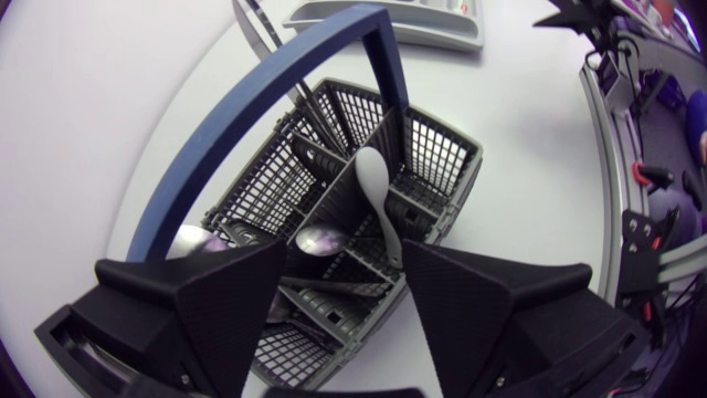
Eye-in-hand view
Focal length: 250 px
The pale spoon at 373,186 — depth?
~0.17 m
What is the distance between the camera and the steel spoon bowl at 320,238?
~0.16 m
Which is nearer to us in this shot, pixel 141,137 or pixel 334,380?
pixel 334,380
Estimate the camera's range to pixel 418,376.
~0.19 m
